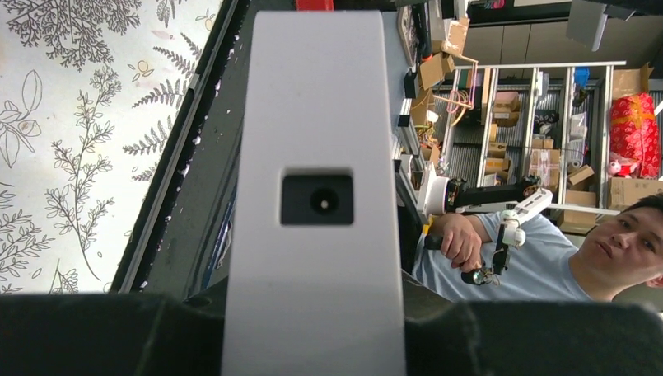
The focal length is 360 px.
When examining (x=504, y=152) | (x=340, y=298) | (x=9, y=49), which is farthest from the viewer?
(x=504, y=152)

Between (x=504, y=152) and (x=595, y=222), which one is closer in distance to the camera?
(x=595, y=222)

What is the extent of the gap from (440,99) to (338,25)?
160.63 inches

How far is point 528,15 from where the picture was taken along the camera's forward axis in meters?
3.920

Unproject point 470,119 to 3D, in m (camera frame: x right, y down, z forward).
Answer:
(1.572, -0.768, 4.013)

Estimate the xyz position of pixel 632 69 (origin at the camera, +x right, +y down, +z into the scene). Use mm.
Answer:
(3033, -1193, 3581)

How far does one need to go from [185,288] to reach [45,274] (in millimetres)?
157

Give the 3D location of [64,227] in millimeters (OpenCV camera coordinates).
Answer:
(-152, 22, 198)

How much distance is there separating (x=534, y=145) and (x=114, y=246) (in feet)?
13.449

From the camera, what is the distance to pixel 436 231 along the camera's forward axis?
3.156 ft

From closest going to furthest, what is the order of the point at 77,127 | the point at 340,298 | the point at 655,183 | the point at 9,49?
the point at 340,298, the point at 9,49, the point at 77,127, the point at 655,183

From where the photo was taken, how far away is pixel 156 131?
247mm

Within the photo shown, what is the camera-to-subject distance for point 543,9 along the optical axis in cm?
384.0

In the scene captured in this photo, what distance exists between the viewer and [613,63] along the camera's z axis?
3631mm

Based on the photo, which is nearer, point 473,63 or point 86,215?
point 86,215

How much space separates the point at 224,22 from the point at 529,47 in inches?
179.53

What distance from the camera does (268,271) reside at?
0.064 metres

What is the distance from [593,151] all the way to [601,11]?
3.247m

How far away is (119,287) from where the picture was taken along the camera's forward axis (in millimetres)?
232

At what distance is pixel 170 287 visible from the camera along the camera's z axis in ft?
0.276

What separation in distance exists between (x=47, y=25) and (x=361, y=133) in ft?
0.661

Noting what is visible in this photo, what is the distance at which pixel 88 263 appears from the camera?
0.212 meters

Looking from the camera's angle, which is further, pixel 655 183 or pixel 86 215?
pixel 655 183
